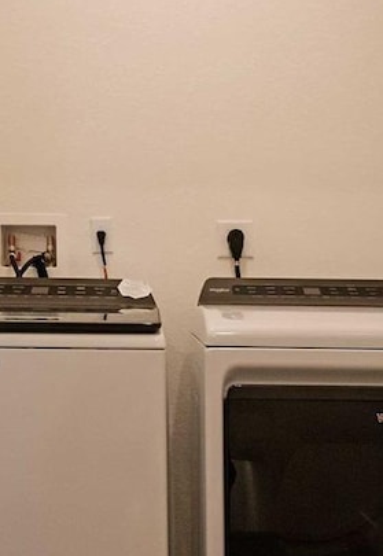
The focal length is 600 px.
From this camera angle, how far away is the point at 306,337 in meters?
0.94

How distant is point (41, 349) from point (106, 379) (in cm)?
11

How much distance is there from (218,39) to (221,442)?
114 centimetres

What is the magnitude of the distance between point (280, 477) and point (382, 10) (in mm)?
1315

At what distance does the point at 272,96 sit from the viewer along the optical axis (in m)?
1.65

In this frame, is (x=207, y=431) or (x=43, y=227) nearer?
(x=207, y=431)

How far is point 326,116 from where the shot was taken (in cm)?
166

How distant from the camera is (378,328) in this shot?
0.95 meters

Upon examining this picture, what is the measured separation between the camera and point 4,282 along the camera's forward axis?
1326mm

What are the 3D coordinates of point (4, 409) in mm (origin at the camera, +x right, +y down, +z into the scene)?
(-294, 207, 923)

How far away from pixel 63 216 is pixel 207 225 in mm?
391

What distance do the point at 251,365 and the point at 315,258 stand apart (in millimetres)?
776

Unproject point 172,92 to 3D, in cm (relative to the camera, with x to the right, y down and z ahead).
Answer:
(-5, -50, 164)

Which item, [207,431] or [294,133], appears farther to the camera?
[294,133]

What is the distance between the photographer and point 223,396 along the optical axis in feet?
3.09

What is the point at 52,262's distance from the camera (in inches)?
63.5

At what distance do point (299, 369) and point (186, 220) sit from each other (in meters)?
0.77

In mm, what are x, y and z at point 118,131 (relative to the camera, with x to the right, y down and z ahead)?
(-199, -395, 1631)

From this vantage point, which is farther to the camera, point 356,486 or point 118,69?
point 118,69

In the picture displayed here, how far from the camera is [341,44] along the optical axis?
5.45 ft

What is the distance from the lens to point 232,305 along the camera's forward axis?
1.31 m
